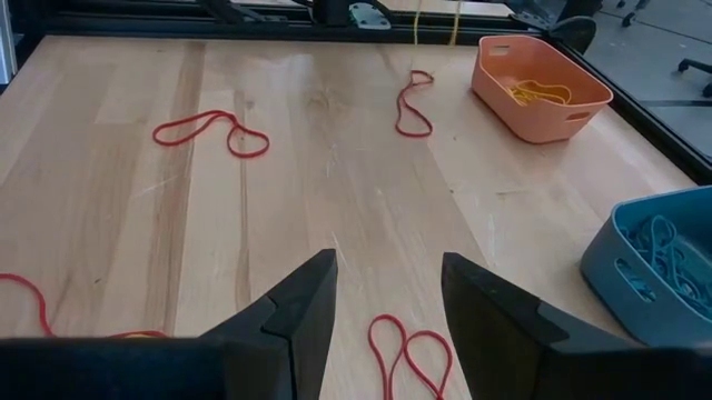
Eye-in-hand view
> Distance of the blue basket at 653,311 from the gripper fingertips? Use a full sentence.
The separation between the fingertips and the blue basket at 653,311 measures 23.7 centimeters.
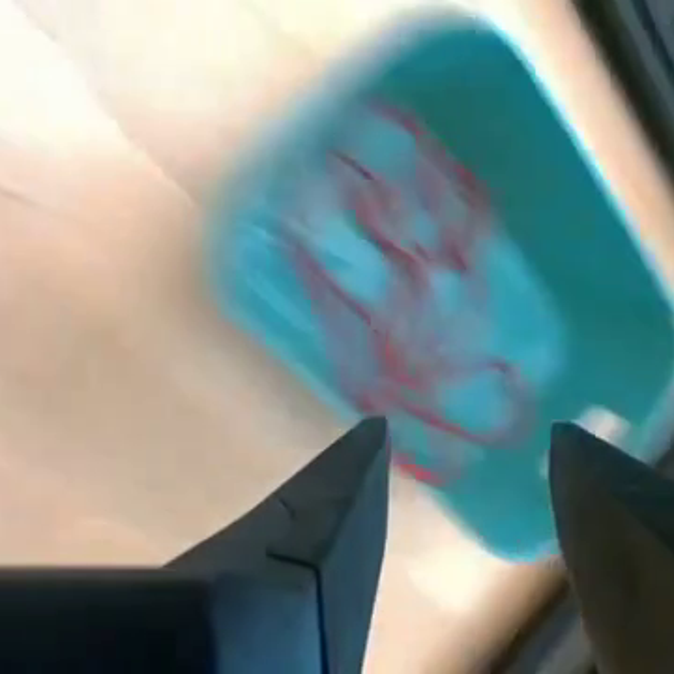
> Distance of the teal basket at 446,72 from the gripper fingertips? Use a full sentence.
The separation between the fingertips and the teal basket at 446,72 measures 12.2 centimeters.
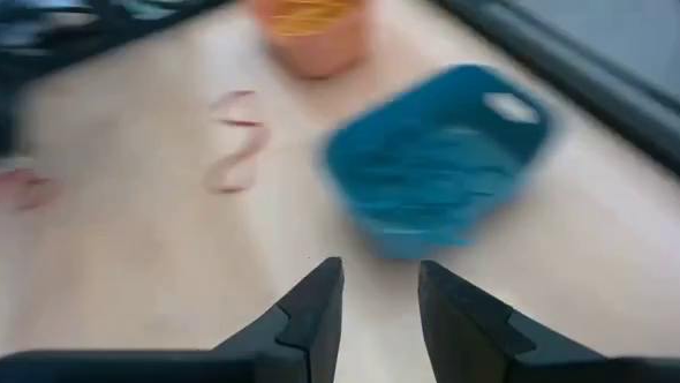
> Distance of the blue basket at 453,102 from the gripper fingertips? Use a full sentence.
The separation between the fingertips and the blue basket at 453,102 measures 23.5 centimeters.
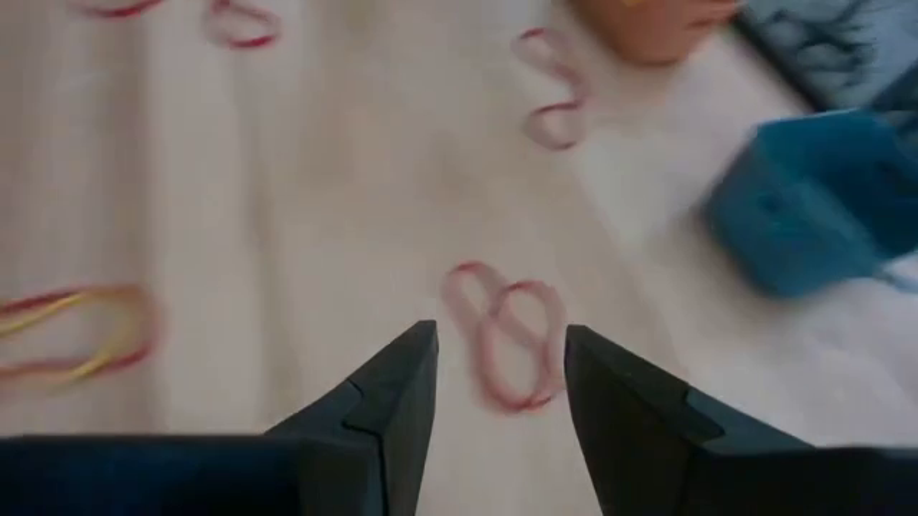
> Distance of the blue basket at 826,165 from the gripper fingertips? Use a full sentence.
The separation between the fingertips and the blue basket at 826,165 measures 36.7 centimeters.
